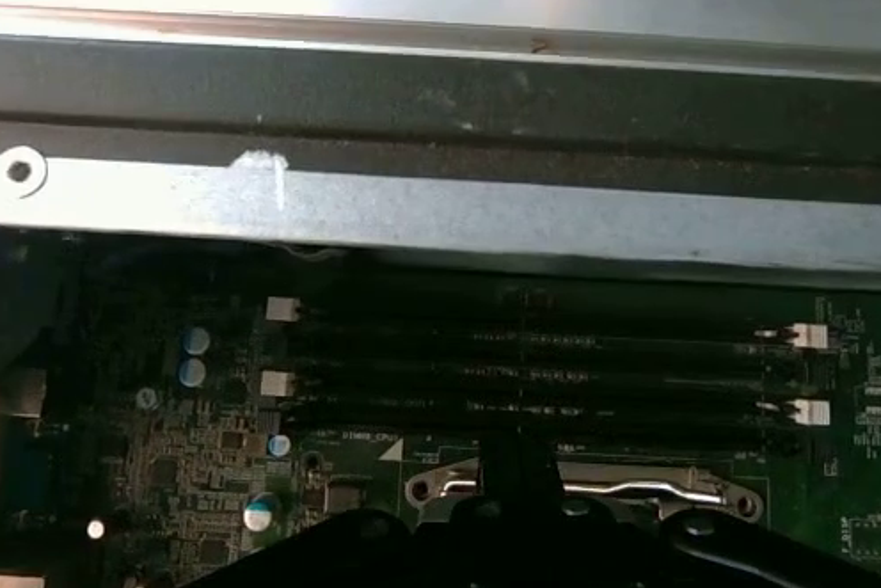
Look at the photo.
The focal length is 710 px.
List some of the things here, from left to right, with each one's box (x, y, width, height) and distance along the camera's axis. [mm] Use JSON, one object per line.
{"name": "black memory slot", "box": [286, 401, 515, 54], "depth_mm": 204}
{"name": "black memory slot", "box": [290, 325, 508, 37], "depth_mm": 208}
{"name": "black memory slot", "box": [298, 375, 491, 42], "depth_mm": 205}
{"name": "black memory slot", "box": [300, 309, 492, 36], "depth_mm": 210}
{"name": "black memory slot", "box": [313, 389, 479, 36], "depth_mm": 205}

